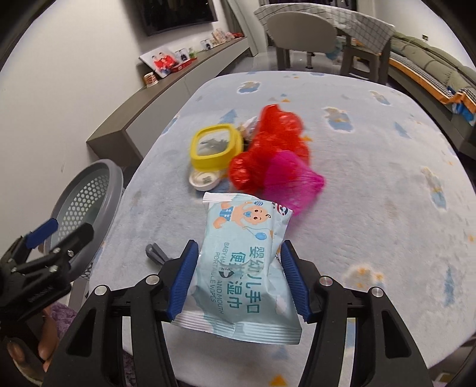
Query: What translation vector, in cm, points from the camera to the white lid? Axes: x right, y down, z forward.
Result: -5.0, -3.0, 23.5
